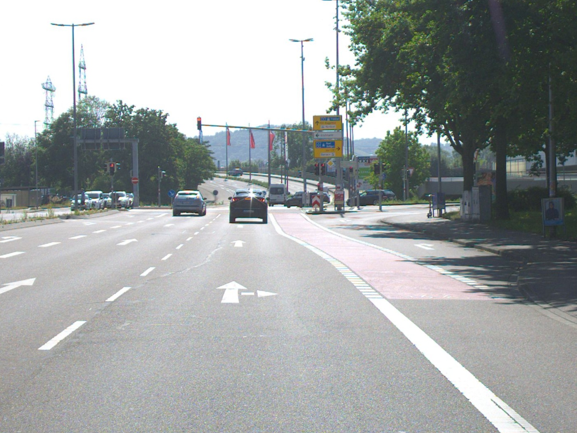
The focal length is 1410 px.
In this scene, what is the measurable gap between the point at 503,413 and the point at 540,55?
1139 inches

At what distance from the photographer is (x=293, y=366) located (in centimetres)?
1227

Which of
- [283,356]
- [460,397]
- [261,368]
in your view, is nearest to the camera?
[460,397]

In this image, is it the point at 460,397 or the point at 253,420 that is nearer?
the point at 253,420

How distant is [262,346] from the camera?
13.8 m

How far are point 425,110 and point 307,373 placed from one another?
51899 mm

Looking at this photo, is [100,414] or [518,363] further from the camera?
[518,363]

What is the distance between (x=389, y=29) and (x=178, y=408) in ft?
164

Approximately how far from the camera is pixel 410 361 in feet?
41.4

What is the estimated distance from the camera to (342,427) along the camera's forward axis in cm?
920

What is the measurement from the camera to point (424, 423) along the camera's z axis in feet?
30.4

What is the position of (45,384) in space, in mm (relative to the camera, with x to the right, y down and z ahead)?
(-1922, 1319, 11205)

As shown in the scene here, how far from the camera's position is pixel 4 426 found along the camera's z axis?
9.18 m

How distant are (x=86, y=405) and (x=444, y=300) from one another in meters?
10.8

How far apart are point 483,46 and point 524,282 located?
1283 cm

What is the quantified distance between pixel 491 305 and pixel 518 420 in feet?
32.8

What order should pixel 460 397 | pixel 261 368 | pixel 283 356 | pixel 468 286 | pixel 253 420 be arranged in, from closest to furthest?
pixel 253 420
pixel 460 397
pixel 261 368
pixel 283 356
pixel 468 286

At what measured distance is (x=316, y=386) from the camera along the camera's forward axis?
1103 centimetres

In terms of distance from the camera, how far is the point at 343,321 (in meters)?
16.7

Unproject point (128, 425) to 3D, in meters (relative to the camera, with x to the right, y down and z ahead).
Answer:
(-1.04, 1.36, 9.25)

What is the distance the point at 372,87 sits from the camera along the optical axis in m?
68.3

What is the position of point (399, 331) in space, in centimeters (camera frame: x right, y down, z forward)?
(122, 125, 1546)

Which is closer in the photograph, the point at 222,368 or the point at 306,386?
the point at 306,386
